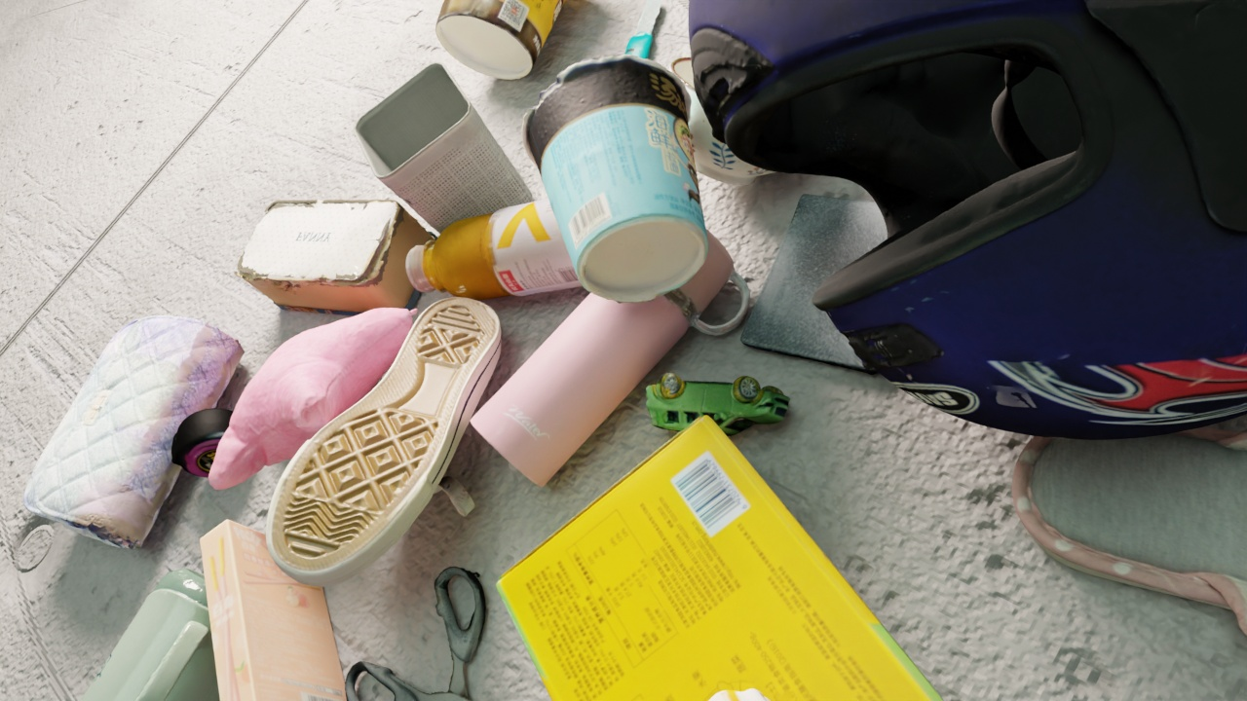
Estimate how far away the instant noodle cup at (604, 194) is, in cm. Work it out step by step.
Opposite edges: (618, 56), (618, 302)
True span across the view ≈ 15.1 cm
Apparent span = 302 − 56 = 246 px
Focal length ≈ 890 px
Distance = focal length × true span / apparent span = 890 × 15.1 / 246 = 54.6 cm
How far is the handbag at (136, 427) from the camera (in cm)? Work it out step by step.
Opposite edges: (191, 318), (76, 530)
True span across the view ≈ 20.5 cm
Apparent span = √((191 − 76)² + (530 − 318)²) = 241 px
Distance = focal length × true span / apparent span = 890 × 20.5 / 241 = 75.7 cm
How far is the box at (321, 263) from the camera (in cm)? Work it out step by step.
Opposite edges: (248, 239), (430, 238)
True span across the view ≈ 15.7 cm
Apparent span = √((430 − 248)² + (239 − 238)²) = 182 px
Distance = focal length × true span / apparent span = 890 × 15.7 / 182 = 76.8 cm
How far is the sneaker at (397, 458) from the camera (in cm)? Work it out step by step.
Opposite edges: (499, 320), (279, 567)
True span across the view ≈ 22.7 cm
Apparent span = √((499 − 279)² + (567 − 320)²) = 331 px
Distance = focal length × true span / apparent span = 890 × 22.7 / 331 = 61.0 cm
